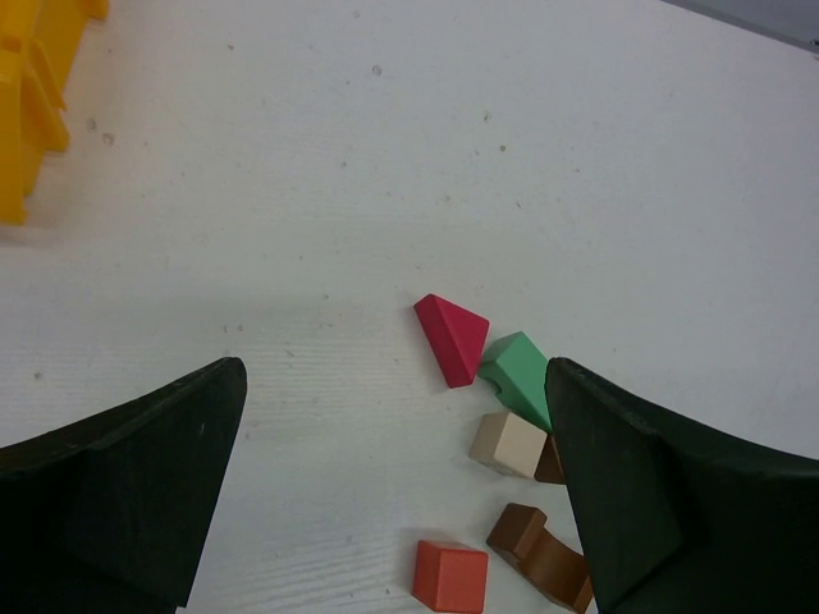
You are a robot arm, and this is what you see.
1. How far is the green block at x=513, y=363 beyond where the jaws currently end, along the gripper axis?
9.9 cm along the approach axis.
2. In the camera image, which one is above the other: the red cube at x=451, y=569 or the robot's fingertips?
In the camera image, the robot's fingertips are above the red cube at x=451, y=569.
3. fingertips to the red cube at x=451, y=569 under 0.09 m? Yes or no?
No.
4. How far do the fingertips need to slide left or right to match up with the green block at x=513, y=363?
6.8 cm to the right, approximately.
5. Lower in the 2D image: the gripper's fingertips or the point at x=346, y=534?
In the 2D image, the point at x=346, y=534 appears lower than the gripper's fingertips.
